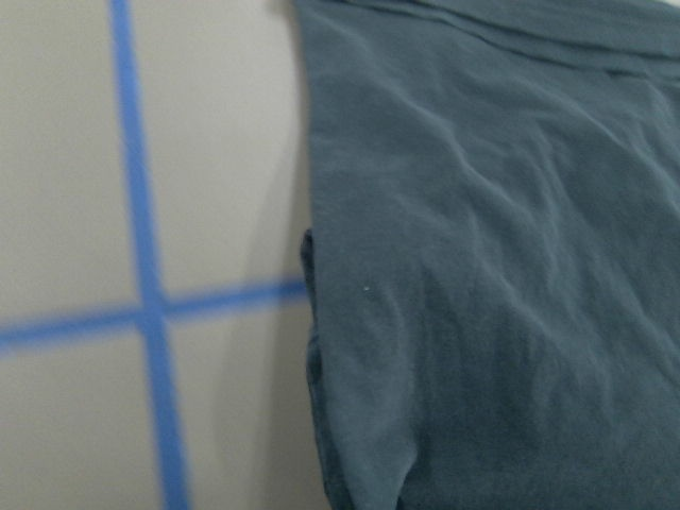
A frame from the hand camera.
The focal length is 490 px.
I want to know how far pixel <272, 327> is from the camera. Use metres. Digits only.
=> 0.197
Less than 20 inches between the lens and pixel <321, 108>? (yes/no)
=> Yes.
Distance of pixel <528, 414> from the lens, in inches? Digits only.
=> 7.6
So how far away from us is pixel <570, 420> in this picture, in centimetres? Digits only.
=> 19.7
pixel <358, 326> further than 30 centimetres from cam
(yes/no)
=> No.
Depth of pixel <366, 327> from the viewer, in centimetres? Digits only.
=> 19.8
